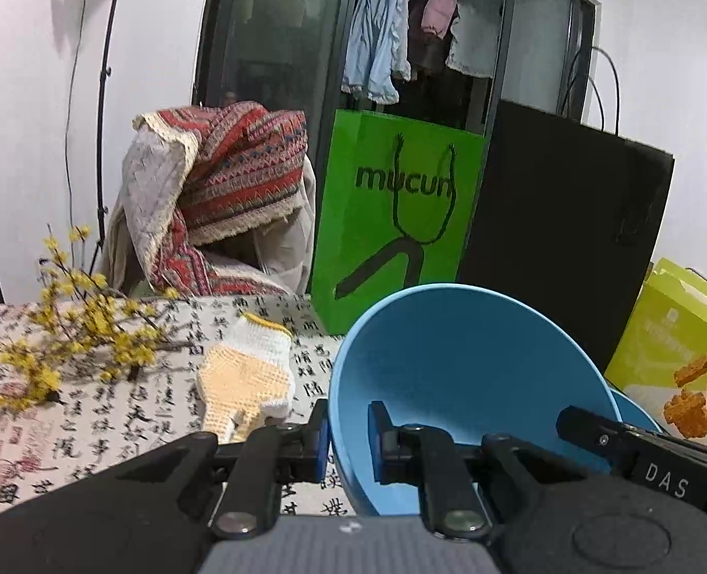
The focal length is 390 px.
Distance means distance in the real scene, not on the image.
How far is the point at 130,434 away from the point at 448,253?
1.403ft

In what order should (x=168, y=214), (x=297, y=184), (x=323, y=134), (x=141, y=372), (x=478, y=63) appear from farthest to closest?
(x=478, y=63), (x=323, y=134), (x=297, y=184), (x=168, y=214), (x=141, y=372)

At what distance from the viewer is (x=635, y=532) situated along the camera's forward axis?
4.3cm

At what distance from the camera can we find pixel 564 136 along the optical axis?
0.416 metres

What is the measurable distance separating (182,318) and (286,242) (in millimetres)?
645

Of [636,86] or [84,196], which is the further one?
[636,86]

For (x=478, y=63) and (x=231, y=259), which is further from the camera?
(x=478, y=63)

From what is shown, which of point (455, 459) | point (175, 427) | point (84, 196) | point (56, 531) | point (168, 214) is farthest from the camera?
point (84, 196)

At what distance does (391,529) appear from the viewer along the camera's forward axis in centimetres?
5.6

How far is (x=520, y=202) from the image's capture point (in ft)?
1.513

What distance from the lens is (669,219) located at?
190.6cm

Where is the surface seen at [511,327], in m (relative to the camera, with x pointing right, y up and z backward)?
(0.090, -0.022, -0.208)

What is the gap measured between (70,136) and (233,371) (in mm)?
1513

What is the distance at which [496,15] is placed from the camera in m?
2.222

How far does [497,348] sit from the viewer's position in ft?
0.695

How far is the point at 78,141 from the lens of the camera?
1.223 meters

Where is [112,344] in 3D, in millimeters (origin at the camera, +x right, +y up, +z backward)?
(-281, -62, -388)

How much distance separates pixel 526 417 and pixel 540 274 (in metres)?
0.330

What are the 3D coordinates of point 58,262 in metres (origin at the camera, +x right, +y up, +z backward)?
(-0.375, 0.038, -0.389)

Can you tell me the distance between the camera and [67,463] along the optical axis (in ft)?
0.779

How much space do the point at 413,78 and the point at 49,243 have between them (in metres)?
2.694

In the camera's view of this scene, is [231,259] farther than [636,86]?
No

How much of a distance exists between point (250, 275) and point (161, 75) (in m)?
1.110
